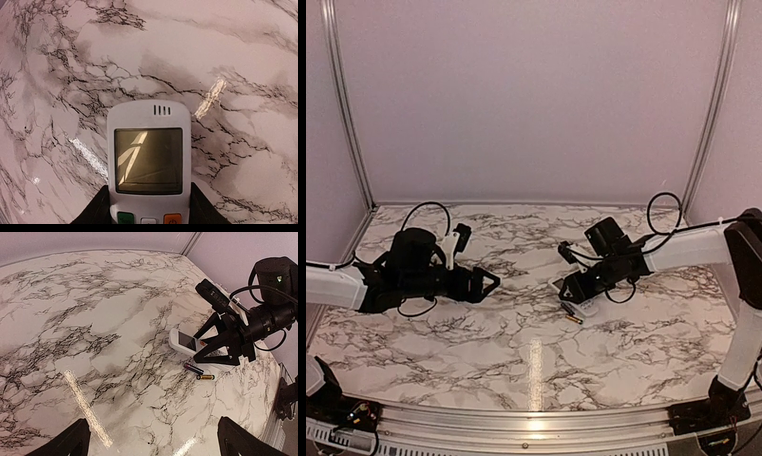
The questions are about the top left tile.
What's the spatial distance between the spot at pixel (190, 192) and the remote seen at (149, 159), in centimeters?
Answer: 3.1 centimeters.
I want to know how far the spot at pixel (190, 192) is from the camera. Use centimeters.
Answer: 7.8 centimeters.
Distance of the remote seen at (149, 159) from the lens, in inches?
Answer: 3.1 inches.
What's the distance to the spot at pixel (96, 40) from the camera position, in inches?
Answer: 5.9 inches.
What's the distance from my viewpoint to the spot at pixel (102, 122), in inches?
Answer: 5.4 inches.
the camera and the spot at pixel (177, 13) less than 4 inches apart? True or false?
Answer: False.
